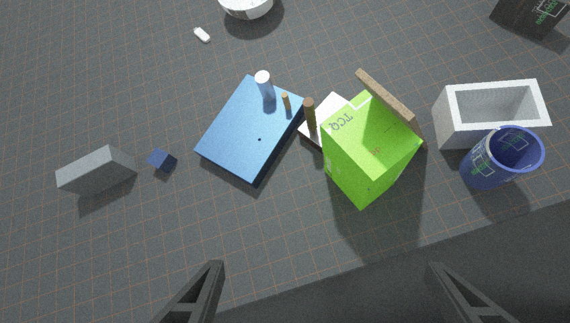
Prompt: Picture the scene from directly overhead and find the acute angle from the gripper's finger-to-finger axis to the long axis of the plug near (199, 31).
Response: 48°

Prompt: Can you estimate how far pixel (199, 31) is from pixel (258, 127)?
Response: 23 cm

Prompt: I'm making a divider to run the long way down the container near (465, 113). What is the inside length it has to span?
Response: 7 cm

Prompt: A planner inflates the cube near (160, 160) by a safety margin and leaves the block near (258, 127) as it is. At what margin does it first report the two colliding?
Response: 3 cm

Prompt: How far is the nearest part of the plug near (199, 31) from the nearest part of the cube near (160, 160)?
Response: 19 cm

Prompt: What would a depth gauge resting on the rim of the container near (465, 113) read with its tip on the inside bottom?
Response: 4 cm

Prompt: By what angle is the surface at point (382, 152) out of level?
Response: 0°

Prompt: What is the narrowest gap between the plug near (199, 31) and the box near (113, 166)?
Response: 21 cm

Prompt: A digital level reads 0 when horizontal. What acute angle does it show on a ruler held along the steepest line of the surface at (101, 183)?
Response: 90°

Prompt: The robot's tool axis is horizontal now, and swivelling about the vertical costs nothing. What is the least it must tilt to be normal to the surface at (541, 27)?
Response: 0°

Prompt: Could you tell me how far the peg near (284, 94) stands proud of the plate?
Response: 3 cm

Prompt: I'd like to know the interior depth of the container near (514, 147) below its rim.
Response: 6 cm

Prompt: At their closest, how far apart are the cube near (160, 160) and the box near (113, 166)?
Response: 3 cm

